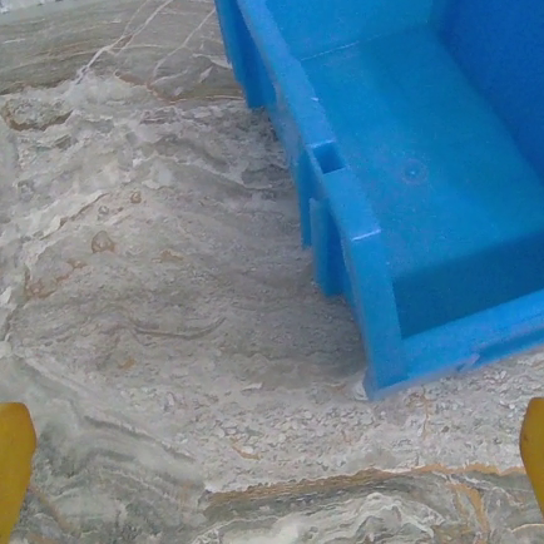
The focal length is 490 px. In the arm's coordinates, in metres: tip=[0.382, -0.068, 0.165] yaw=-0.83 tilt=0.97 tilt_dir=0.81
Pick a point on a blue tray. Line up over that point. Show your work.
Blue tray: at (459, 93)
Where the gripper would land: (305, 482)
Offset right in the picture: about 0.104 m
Offset up in the picture: about 0.219 m
Picture right, in the arm's axes = (cos(yaw), sin(yaw)) = (cos(-0.83), sin(-0.83)) = (0.675, -0.738)
Picture up, in the arm's axes = (-sin(yaw), cos(yaw)) = (0.738, 0.675)
Move = offset right * picture right + offset up * picture up = 0.104 * (0.675, -0.738) + 0.219 * (0.738, 0.675) = (0.232, 0.071) m
Target = tip + move = (0.382, -0.068) + (0.232, 0.071) = (0.614, 0.003) m
Distance to move = sqrt(0.232^2 + 0.071^2) = 0.243 m
Lined up before the move (within 0.02 m)? 0.243 >= 0.02, so no
